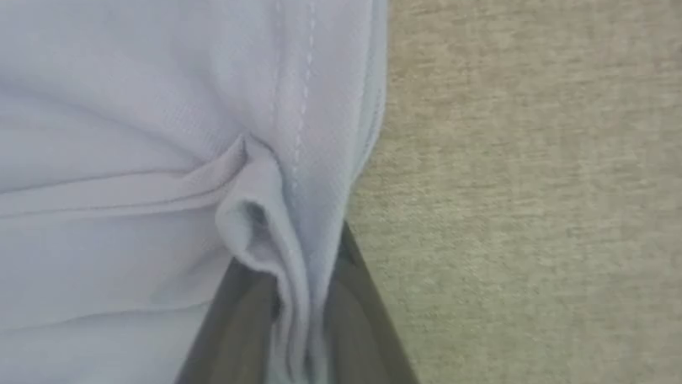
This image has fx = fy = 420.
Q1. Estimate depth: point column 439, row 234. (in centimetres) Number only.
A1. 10.5

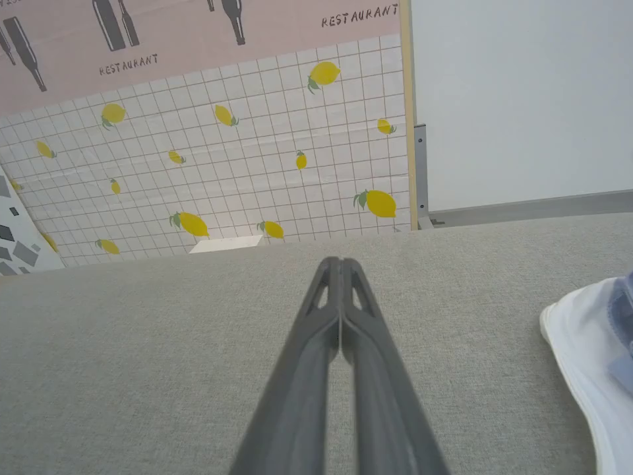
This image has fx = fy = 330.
Q2. Estimate depth: point column 219, row 247. (in centimetres) Number only.
A2. 93.8

